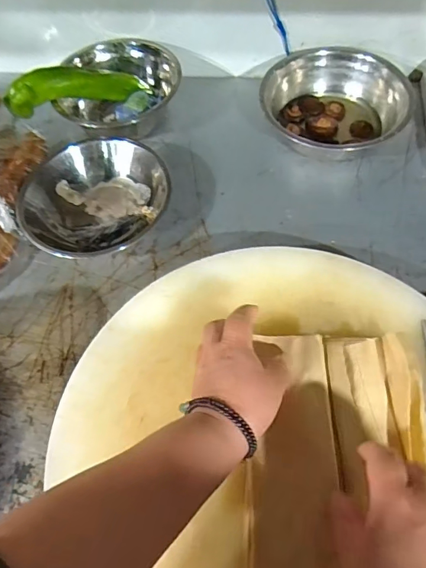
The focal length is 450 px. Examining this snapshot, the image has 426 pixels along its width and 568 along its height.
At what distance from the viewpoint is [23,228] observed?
565 millimetres

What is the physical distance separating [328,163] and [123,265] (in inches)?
12.31

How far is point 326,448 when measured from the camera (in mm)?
378

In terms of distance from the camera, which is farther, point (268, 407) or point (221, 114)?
point (221, 114)

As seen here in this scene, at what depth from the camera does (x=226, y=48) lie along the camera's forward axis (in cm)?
69.5

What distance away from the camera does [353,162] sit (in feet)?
2.046

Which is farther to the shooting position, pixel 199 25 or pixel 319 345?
pixel 199 25

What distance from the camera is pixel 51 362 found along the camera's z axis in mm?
511

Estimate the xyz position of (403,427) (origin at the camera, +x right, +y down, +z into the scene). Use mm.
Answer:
(160, 120, 378)

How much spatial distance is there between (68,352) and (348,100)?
0.525m

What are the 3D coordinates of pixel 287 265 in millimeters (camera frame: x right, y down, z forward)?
(81, -20, 489)

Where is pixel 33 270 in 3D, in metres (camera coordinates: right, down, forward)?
(-0.228, -0.017, 0.572)

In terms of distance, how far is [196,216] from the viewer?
594mm

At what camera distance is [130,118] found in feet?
2.088

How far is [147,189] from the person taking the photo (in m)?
0.617

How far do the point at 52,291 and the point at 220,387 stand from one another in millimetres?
296

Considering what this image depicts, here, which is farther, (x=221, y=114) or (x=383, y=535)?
(x=221, y=114)

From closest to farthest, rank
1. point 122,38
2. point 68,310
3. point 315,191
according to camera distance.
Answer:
point 68,310, point 315,191, point 122,38

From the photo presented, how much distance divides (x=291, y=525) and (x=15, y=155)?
1.783 ft

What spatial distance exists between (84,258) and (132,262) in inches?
2.53

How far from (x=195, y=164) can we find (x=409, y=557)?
52.2cm

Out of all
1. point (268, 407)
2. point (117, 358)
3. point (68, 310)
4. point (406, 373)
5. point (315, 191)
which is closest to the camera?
point (268, 407)

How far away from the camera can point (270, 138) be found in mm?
646
